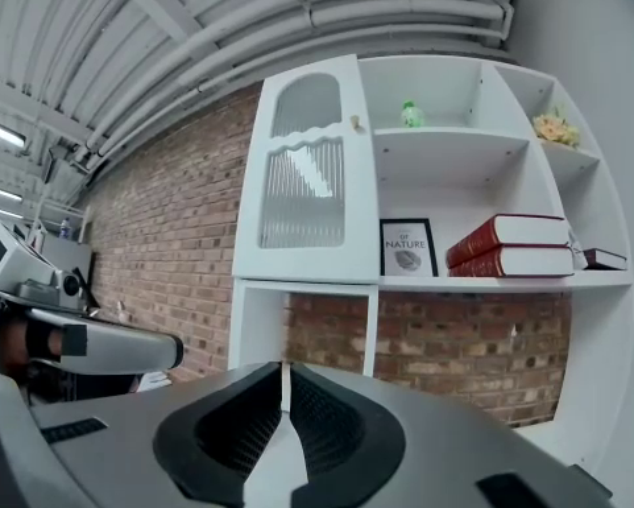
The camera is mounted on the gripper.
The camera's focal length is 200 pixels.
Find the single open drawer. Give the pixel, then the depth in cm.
I can't find the single open drawer in this picture.
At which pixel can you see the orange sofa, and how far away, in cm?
I can't find the orange sofa in this picture.
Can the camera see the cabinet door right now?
Yep
